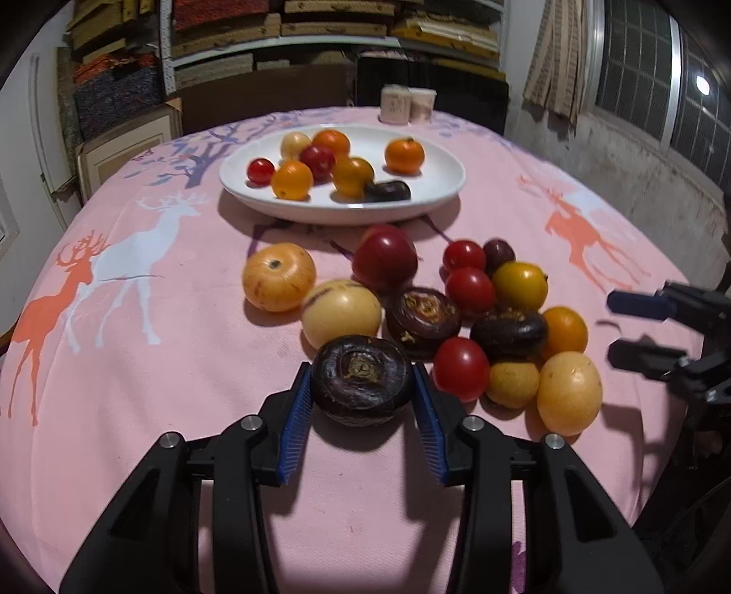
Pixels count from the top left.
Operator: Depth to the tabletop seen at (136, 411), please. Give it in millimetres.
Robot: roughly 104mm
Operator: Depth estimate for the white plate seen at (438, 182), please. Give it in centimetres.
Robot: roughly 27cm
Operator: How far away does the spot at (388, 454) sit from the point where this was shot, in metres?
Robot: roughly 0.11m
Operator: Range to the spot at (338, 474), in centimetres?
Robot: roughly 10cm
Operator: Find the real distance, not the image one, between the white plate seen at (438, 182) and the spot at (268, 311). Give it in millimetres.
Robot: roughly 221mm
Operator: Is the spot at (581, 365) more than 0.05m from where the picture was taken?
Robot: yes
